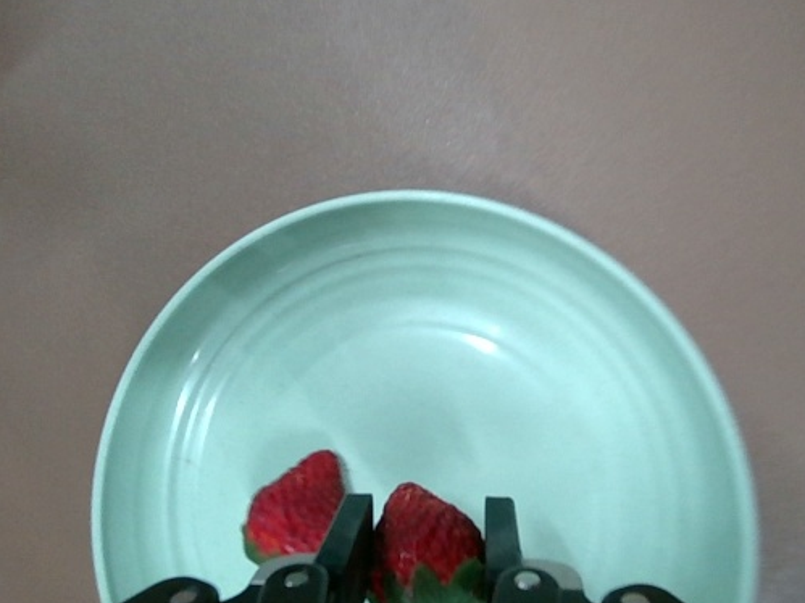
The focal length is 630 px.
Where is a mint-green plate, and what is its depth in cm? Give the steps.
Location: (441, 337)
Edge pixels: (117, 392), (733, 422)
Size in pixels = sqrt((733 - 117)^2 + (422 - 392)^2) = 617 px
Actual size ≈ 18.5 cm
Distance = focal length * actual size / size in pixels = 630 * 18.5 / 617 = 18.9 cm
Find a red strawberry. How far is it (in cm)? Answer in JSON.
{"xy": [426, 574], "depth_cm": 13.6}
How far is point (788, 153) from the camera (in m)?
0.195
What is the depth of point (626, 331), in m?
0.188
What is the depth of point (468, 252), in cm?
19.7
